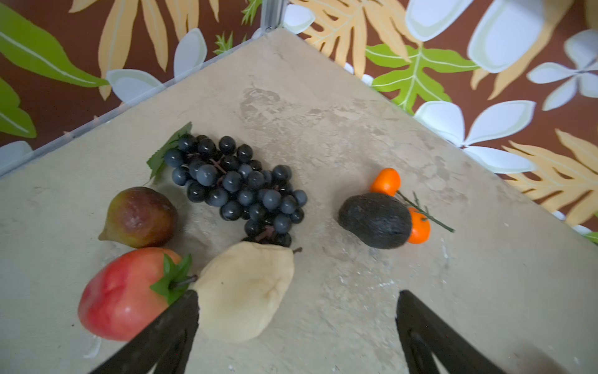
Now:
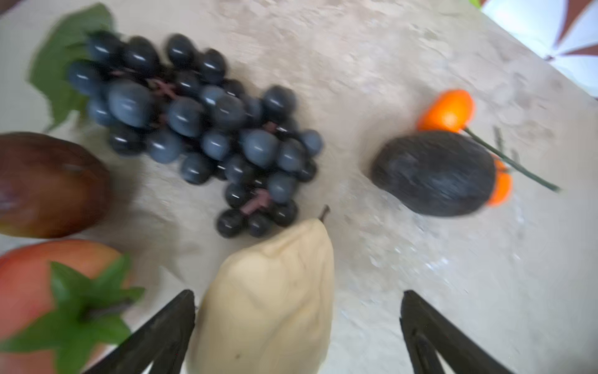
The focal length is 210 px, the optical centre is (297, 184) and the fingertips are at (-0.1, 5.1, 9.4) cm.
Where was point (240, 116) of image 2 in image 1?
[262, 182]
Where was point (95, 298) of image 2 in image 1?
[175, 277]
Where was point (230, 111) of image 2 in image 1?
[257, 179]
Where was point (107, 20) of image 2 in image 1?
[189, 128]
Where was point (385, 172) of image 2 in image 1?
[346, 217]
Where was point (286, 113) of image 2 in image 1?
[286, 180]
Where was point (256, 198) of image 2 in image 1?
[265, 231]
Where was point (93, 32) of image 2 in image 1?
[182, 134]
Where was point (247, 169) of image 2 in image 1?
[262, 212]
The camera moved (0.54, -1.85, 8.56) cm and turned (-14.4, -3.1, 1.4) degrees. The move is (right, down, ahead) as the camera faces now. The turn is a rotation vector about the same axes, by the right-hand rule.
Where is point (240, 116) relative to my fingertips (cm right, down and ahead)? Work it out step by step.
Same point in image 1: (262, 182)
Lens distortion: small
With the camera's turn undone = (262, 182) rotated by (14.4, 3.1, -1.4) degrees = (272, 129)
Shift in x = 272 − 240 = 32 px
Pixels from centre = 272 − 297 = -25 px
Depth = (focal length × move right − pixels from centre × move ahead) ÷ shift = (210 × 0.54 − (-25) × 8.56) ÷ 32 = (113.4 − (-214)) ÷ 32 = 327.4 ÷ 32 = 10.2 cm
Right of the camera ≈ -2.8 cm
Down from the camera ≈ -3.1 cm
Offset = (right, down, depth) − fingertips = (-2.8, -3.1, 10.2) − (-0.1, 5.1, 9.4) = (-2.7, -8.2, 0.8) cm
Between the fingers? no
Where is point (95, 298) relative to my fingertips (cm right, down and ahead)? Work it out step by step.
Same point in image 1: (175, 277)
Lens distortion: small
With the camera's turn undone = (175, 277) rotated by (14.4, 3.1, -1.4) degrees = (199, 220)
Shift in x = 199 − 95 = 104 px
Pixels from centre = 199 − 297 = -98 px
Depth = (focal length × move right − pixels from centre × move ahead) ÷ shift = (210 × 0.54 − (-98) × 8.56) ÷ 104 = (113.4 − (-838.88)) ÷ 104 = 952.28 ÷ 104 = 9.2 cm
Right of the camera ≈ -8.8 cm
Down from the camera ≈ 4.6 cm
Offset = (right, down, depth) − fingertips = (-8.8, 4.6, 9.2) − (-0.1, 5.1, 9.4) = (-8.7, -0.5, -0.2) cm
Between the fingers? no
